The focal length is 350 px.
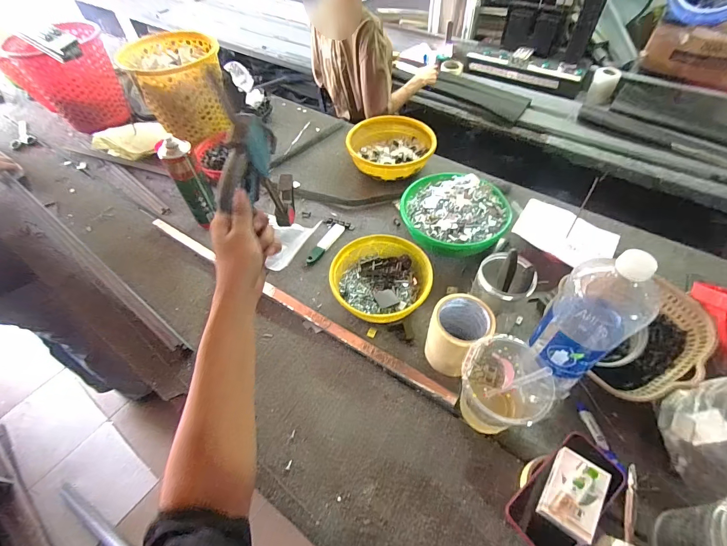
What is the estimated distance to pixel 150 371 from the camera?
0.618 meters

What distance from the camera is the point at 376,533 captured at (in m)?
0.472

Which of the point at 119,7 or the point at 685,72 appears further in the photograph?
the point at 119,7

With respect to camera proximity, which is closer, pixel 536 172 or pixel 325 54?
pixel 325 54

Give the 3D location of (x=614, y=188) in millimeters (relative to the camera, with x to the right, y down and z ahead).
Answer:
(942, -318, 1304)

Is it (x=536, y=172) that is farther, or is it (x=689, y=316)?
(x=536, y=172)

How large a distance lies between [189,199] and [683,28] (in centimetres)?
161.4

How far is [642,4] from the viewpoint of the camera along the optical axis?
1.255 metres

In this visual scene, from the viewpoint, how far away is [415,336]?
0.637 m

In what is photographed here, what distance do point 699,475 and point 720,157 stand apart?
1.038m

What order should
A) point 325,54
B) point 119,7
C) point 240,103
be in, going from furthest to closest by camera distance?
point 119,7, point 325,54, point 240,103

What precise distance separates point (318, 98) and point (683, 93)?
5.065ft

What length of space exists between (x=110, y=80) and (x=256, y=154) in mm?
918

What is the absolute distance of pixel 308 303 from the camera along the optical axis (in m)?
0.690

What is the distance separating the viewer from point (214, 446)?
37.1 centimetres

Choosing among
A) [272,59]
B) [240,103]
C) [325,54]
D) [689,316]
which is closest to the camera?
[689,316]

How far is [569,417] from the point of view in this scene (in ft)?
1.769

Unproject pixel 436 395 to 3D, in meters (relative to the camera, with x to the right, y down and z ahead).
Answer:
(0.119, 0.198, 0.564)

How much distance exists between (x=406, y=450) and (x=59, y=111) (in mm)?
1263

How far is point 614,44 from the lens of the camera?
4.238 feet

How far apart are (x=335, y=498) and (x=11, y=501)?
165.2cm

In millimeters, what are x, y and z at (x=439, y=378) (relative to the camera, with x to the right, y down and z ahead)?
(133, 187, 613)

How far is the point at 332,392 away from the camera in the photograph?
1.920 ft
